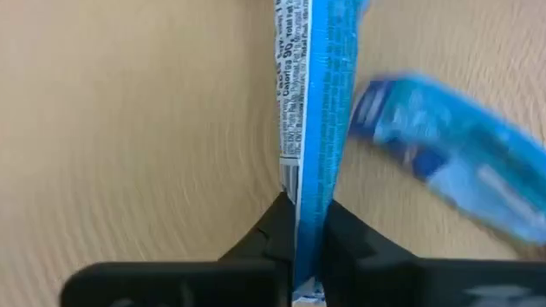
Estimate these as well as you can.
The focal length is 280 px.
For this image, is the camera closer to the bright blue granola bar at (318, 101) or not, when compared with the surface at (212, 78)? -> Yes.
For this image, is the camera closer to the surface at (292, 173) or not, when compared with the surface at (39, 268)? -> Yes.
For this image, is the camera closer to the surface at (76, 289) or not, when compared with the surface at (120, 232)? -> Yes.
